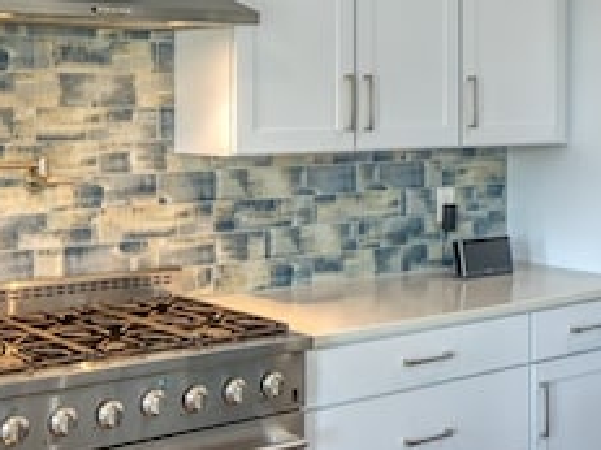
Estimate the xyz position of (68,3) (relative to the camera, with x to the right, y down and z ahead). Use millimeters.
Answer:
(-516, -492, 2692)

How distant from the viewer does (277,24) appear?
3253 mm

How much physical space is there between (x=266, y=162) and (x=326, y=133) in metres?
0.33

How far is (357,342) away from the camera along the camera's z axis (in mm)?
3093

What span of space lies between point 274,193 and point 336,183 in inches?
9.9

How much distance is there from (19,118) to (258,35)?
0.66 metres

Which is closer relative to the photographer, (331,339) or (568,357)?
(331,339)

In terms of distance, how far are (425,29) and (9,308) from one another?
1.47 meters

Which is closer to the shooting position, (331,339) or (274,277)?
(331,339)

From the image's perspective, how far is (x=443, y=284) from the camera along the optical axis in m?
3.81

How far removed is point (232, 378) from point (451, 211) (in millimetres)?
1545

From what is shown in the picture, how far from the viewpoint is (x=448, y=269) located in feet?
13.5

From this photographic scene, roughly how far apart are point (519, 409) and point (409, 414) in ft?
1.48

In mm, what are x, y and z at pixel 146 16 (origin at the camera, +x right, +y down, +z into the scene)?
(-355, -481, 2799)

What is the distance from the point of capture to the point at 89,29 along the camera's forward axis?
10.6 feet

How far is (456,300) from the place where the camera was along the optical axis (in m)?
3.51

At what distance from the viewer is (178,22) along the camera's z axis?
9.52ft

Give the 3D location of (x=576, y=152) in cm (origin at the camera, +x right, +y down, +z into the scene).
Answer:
(92, -24, 407)

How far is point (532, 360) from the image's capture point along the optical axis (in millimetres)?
3541

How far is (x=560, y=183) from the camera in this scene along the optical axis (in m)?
4.13
